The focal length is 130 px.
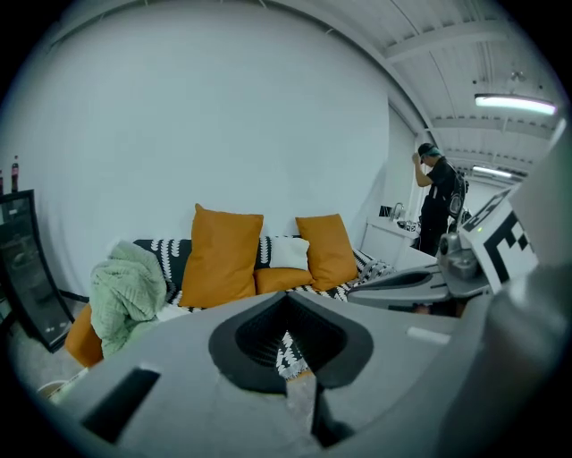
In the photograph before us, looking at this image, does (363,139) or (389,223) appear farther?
(389,223)

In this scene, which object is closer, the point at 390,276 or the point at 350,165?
the point at 390,276

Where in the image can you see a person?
(439, 195)

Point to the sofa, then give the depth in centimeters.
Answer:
[170,250], 62.6 centimeters

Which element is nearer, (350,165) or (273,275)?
(273,275)

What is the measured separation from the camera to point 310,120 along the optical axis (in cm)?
80.0

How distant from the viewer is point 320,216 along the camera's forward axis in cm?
104.4

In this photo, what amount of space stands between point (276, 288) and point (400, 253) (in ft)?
3.745

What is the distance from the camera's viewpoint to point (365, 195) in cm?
120.2

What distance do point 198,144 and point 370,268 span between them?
133.8cm

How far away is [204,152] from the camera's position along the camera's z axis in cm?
62.5

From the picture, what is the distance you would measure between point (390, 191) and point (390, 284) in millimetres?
2034

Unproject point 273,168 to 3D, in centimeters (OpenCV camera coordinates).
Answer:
(-7.4, -36.8, 80.6)

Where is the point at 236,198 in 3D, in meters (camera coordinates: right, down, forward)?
(-0.293, -0.173, 0.768)

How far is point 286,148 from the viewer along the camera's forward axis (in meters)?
0.798

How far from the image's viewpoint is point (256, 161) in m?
0.755

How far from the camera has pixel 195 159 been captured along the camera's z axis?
617mm

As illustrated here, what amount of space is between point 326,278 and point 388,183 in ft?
5.212

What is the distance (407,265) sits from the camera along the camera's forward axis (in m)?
0.972
